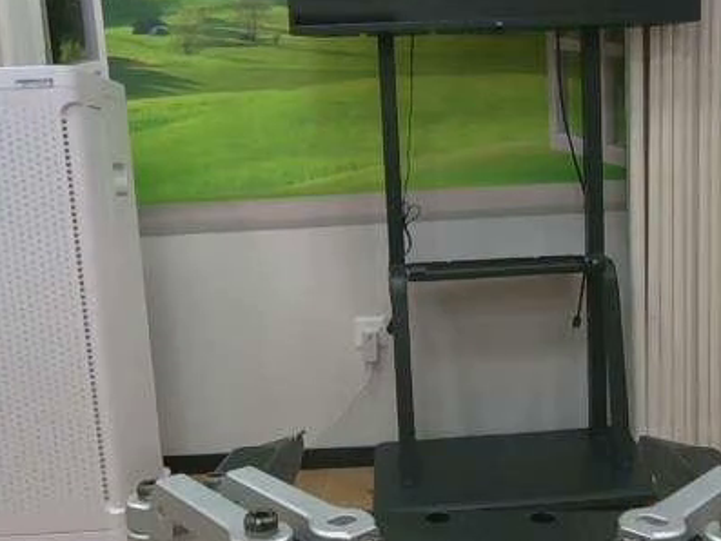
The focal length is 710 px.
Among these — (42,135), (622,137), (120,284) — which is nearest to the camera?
(42,135)

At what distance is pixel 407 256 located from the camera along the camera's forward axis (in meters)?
1.945

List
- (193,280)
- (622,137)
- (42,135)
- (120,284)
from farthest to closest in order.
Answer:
(193,280) → (622,137) → (120,284) → (42,135)

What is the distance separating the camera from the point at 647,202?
1.731 metres

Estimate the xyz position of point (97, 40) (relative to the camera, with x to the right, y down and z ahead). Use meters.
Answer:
(-0.680, -0.600, 1.942)

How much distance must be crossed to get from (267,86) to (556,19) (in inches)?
30.17

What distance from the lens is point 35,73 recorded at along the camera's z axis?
1.428 m

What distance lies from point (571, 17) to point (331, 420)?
123.3cm

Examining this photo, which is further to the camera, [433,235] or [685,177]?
[433,235]

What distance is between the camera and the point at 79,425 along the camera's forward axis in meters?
1.527

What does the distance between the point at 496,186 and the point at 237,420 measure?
3.216ft

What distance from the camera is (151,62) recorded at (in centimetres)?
193.8

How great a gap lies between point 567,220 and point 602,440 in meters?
0.600

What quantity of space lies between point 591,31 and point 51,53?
54.41 inches

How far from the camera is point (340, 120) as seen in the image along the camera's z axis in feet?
6.278

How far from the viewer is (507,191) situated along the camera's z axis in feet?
6.228

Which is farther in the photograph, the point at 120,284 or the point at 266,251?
the point at 266,251

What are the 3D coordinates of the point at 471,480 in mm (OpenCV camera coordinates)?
(268, 505, 1675)

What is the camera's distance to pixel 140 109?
1.941 meters

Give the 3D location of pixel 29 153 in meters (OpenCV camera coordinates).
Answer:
(-0.639, -0.228, 1.461)

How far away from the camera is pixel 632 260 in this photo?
1755 mm

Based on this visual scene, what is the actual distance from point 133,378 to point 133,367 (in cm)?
2.5

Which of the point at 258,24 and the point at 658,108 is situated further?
the point at 258,24
